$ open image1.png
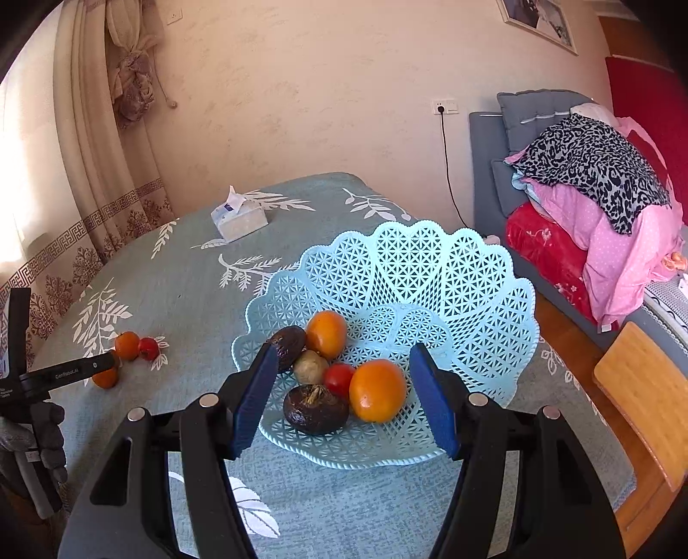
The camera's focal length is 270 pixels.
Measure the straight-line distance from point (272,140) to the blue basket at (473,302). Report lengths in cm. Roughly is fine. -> 122
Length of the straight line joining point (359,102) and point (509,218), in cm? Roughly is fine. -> 99
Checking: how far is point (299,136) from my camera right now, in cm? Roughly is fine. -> 112
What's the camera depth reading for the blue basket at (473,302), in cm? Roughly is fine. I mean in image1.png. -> 20
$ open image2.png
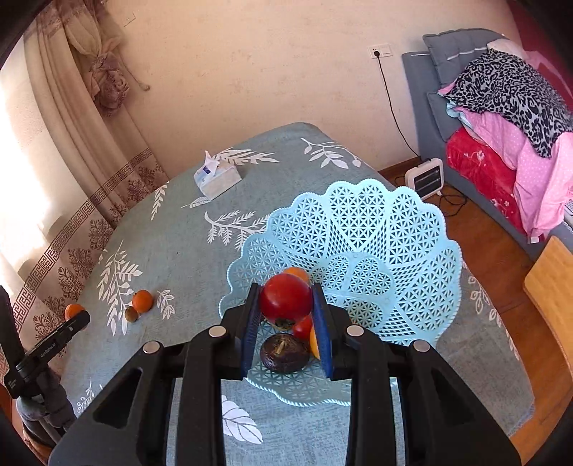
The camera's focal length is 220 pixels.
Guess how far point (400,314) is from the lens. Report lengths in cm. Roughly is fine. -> 16
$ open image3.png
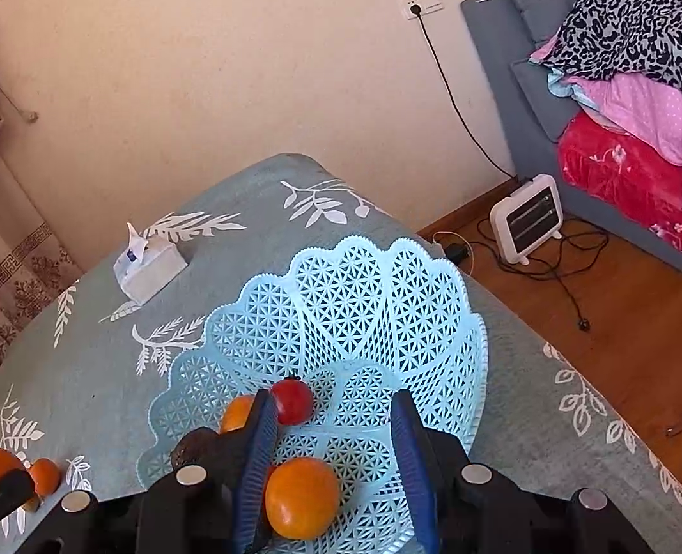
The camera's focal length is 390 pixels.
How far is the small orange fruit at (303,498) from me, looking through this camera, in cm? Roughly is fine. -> 16
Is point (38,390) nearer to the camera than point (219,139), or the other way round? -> point (38,390)
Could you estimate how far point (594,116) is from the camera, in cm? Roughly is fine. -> 104
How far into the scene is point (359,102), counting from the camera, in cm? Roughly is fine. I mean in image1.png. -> 109
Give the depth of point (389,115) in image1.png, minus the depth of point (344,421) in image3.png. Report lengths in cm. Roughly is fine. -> 93
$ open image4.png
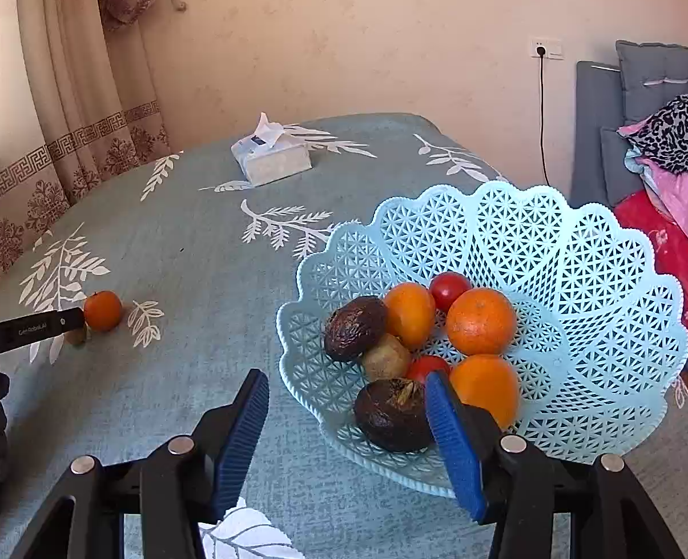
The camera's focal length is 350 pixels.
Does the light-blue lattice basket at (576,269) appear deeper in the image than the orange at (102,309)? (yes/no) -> no
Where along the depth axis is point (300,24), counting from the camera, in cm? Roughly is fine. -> 99
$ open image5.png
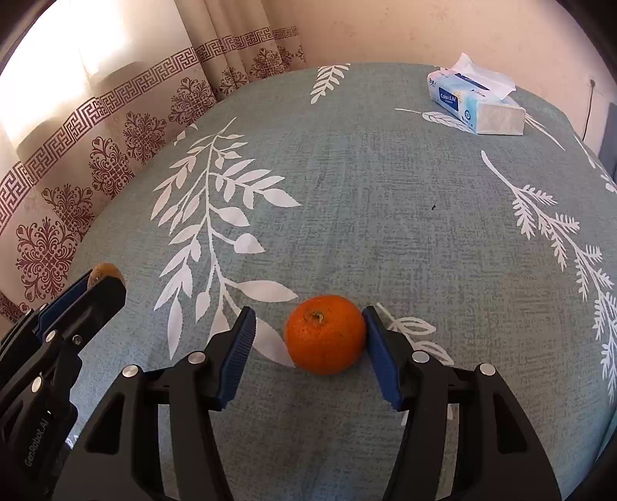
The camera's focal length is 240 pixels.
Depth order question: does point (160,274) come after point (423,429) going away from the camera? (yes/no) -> yes
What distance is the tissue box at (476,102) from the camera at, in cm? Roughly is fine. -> 17
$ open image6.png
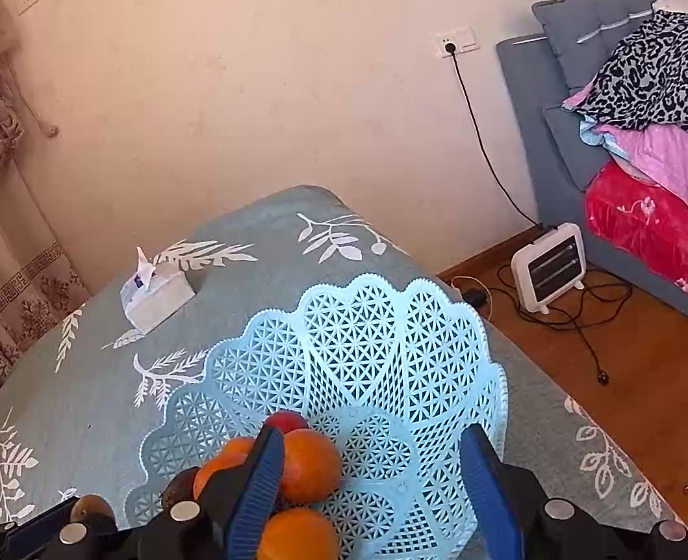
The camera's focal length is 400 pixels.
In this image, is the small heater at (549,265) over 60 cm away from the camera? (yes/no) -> yes
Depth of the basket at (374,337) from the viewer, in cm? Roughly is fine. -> 24
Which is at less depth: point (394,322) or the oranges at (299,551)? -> oranges at (299,551)
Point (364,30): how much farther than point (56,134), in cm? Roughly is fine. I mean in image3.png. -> 18
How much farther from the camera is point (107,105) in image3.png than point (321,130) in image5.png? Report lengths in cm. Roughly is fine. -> 78
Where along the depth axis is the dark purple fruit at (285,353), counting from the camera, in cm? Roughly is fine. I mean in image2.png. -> 15
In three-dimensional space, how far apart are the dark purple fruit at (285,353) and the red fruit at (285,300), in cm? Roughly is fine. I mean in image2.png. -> 7
